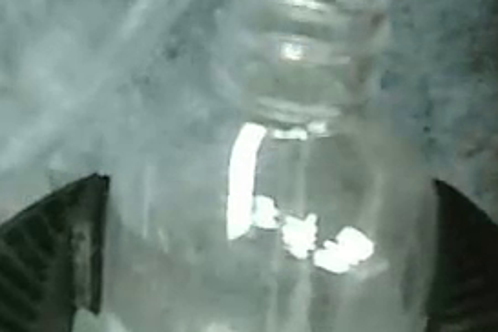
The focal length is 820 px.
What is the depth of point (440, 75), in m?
0.117
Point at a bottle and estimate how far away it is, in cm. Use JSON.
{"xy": [272, 227], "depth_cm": 10.7}
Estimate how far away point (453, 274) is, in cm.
9.9
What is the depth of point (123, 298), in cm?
11.2
